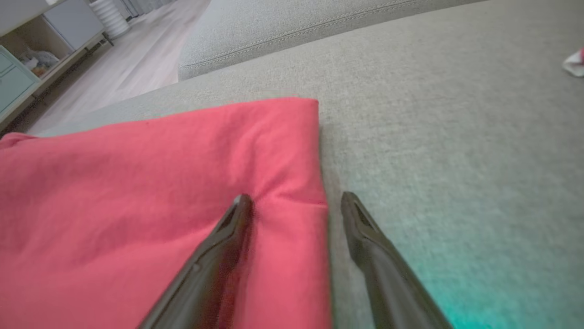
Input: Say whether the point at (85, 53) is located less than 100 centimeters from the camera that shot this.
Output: no
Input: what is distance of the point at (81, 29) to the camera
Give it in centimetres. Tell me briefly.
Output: Around 187.8 centimeters.
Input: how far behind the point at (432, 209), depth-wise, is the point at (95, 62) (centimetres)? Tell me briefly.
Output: Close to 193.1 centimeters.
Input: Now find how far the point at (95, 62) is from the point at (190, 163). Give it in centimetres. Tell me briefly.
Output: 284.2 centimeters or so.
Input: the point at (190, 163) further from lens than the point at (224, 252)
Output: yes
